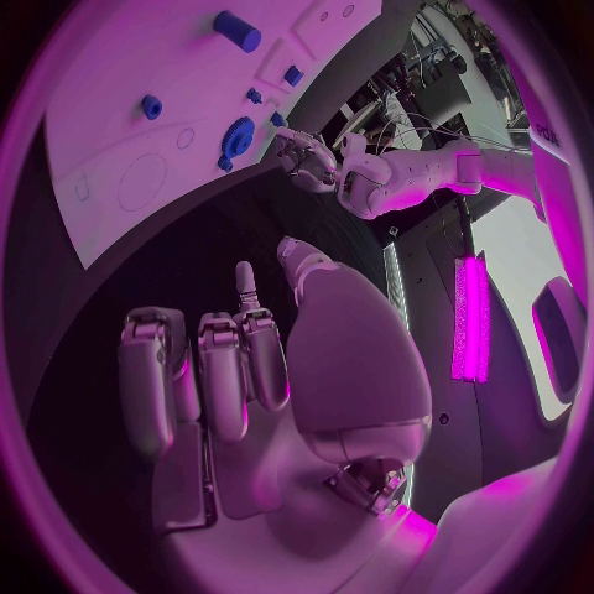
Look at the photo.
* **how much farther the surface at (x=318, y=114) is than the surface at (x=275, y=111):** 17.4 centimeters
* **the surface at (x=182, y=209) camera depth:** 25.2 centimeters
* **measured depth of the surface at (x=427, y=297):** 144.2 centimeters
* **the surface at (x=401, y=245) vs the surface at (x=243, y=121) depth delta:** 208.4 centimeters
* **d(the surface at (x=275, y=111), the surface at (x=175, y=157)):** 20.0 centimeters
